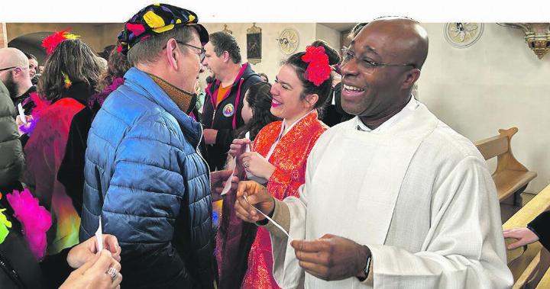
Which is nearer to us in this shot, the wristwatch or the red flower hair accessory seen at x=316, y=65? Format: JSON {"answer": "wristwatch"}
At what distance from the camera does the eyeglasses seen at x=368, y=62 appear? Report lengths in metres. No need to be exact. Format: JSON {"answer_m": 1.7}
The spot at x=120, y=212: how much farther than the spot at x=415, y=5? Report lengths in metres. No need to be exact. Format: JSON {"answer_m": 0.7}
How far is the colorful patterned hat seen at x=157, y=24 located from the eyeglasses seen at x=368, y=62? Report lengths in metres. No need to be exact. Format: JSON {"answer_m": 0.6}
